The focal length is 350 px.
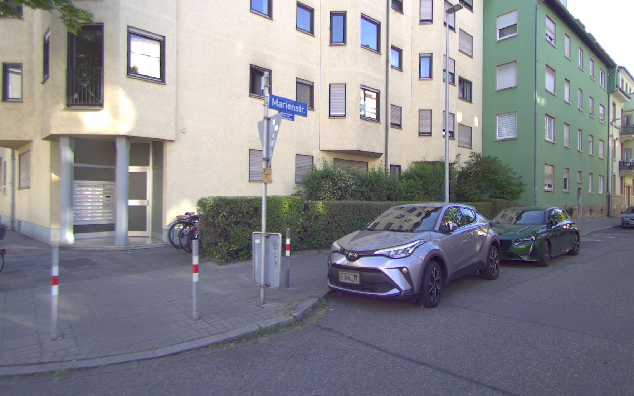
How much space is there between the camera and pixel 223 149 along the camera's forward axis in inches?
437

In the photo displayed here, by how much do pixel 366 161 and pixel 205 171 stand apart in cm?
740

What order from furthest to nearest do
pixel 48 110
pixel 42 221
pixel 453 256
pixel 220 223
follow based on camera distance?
1. pixel 42 221
2. pixel 48 110
3. pixel 220 223
4. pixel 453 256

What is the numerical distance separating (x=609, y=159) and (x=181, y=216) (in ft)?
132

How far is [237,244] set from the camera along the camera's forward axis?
8023 millimetres

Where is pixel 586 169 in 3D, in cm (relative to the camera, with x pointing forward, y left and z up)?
(2864, -2206, 228)

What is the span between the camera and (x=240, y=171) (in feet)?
37.7

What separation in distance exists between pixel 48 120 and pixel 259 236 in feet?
24.9

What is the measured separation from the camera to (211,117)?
10855mm

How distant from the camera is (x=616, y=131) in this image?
115 feet

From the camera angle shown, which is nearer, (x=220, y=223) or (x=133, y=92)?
(x=220, y=223)

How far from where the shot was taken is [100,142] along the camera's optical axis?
1109cm

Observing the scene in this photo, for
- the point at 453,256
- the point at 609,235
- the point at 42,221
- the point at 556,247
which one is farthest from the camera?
the point at 609,235

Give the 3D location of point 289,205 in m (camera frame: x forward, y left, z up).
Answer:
(8.79, 0.67, -0.18)

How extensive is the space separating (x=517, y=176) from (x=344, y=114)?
10291 mm

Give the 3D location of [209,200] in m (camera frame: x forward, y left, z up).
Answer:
(7.66, 2.32, -0.05)

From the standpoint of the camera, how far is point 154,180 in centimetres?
1096

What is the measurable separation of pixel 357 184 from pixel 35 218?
34.2 feet

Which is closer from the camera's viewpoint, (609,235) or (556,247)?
(556,247)

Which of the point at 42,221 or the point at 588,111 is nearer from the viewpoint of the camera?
the point at 42,221

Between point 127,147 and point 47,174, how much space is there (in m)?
2.22

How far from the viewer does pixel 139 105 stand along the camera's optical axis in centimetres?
933

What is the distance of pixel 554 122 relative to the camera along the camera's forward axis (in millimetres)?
22834
